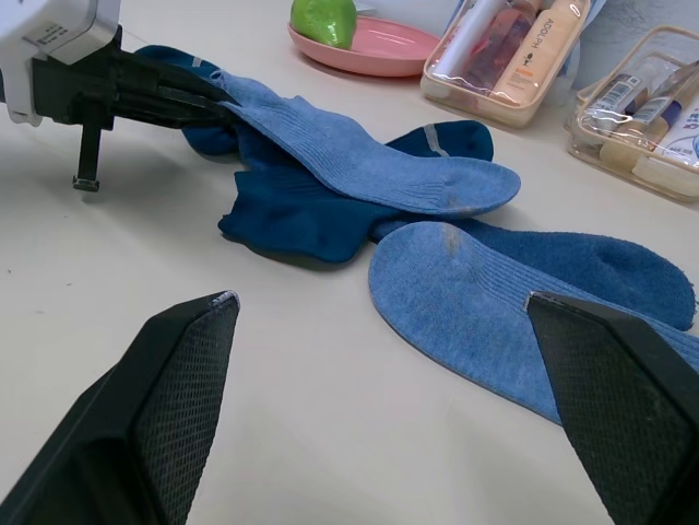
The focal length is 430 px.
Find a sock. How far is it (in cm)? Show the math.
Location: (445, 186)
Endpoints: (240, 117), (497, 206)
Span in pixels = sqrt((497 - 240)**2 + (206 - 117)**2) = 272 px
Real span ~ 17.0 cm
Distance = focal length * real span / span in pixels = 430 * 17.0 / 272 = 26.9 cm
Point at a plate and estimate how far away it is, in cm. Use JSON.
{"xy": [377, 37], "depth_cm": 54.2}
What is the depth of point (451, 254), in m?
0.21
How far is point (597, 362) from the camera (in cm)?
7.5
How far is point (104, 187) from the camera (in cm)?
24.9
